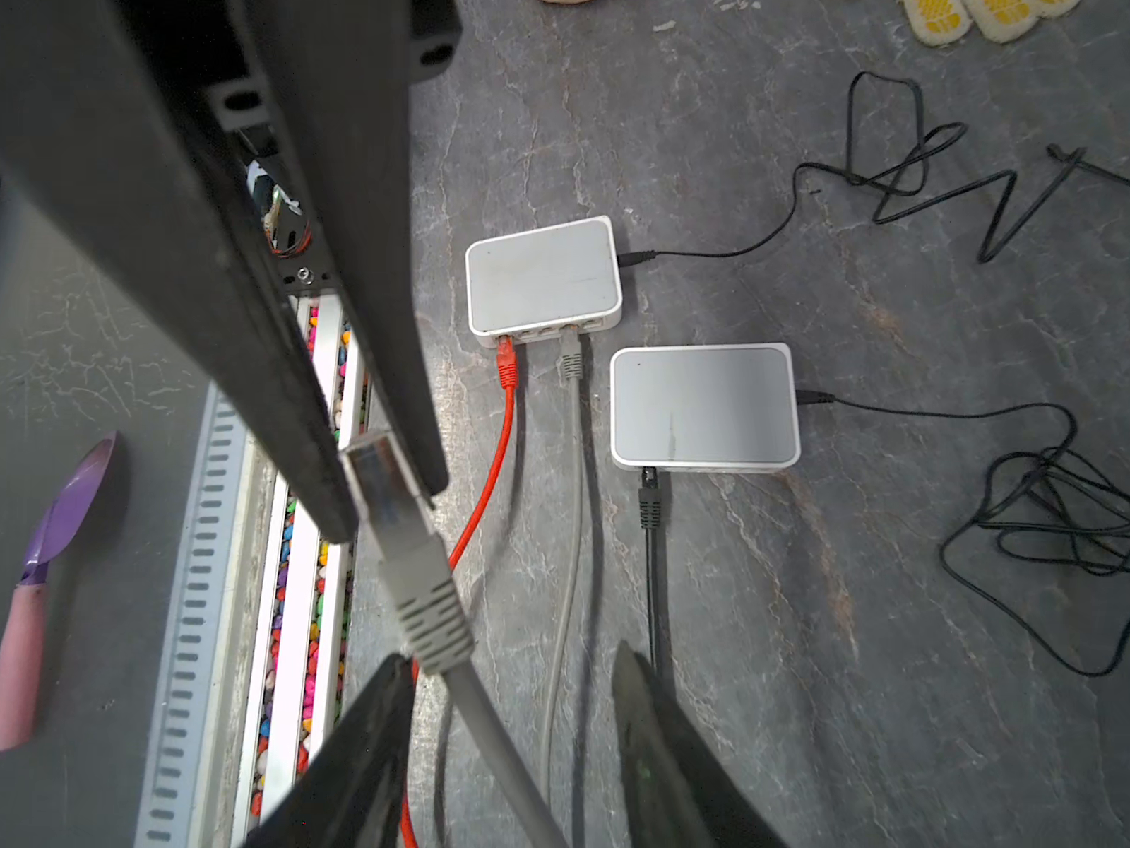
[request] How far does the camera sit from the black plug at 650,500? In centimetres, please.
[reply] Looking through the camera, the black plug at 650,500 is about 28.0cm away.
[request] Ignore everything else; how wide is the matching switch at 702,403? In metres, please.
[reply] The matching switch at 702,403 is approximately 0.072m in width.
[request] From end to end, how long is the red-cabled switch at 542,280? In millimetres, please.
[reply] Judging from the image, the red-cabled switch at 542,280 is about 105mm long.
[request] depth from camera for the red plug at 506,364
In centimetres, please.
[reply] The range from the camera to the red plug at 506,364 is 32.0cm.
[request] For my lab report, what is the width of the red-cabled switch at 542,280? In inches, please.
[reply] The true width of the red-cabled switch at 542,280 is 2.9in.
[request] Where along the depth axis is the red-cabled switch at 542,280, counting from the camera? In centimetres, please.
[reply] The range from the camera to the red-cabled switch at 542,280 is 32.3cm.
